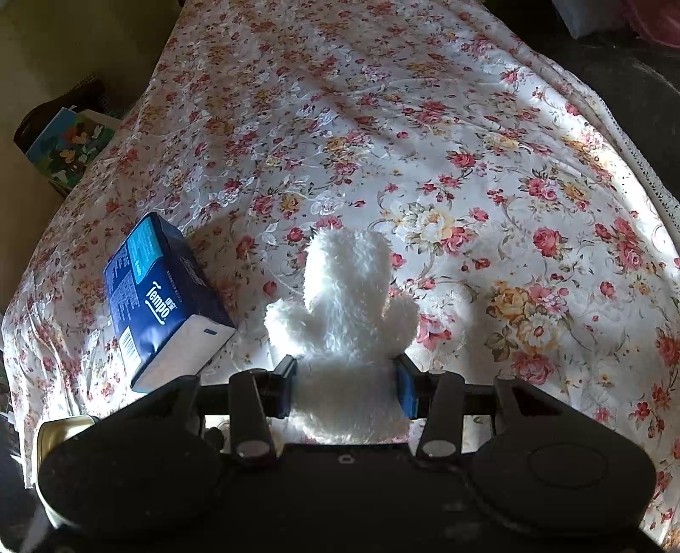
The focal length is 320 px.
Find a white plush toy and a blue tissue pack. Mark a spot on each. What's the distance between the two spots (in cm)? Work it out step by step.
White plush toy: at (345, 338), depth ≈ 12.2 cm
Blue tissue pack: at (171, 321), depth ≈ 20.2 cm
Difference across the image ≈ 12.7 cm
Depth difference = 20.2 − 12.2 = 8.0 cm
Straight-line distance = √(difference across the image² + depth difference²) = √(12.7² + 8.0²) = 15.0 cm
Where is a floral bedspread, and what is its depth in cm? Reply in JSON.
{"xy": [279, 121], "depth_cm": 38.3}
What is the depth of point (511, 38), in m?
0.355
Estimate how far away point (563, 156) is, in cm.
22.6
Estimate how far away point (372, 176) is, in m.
0.274
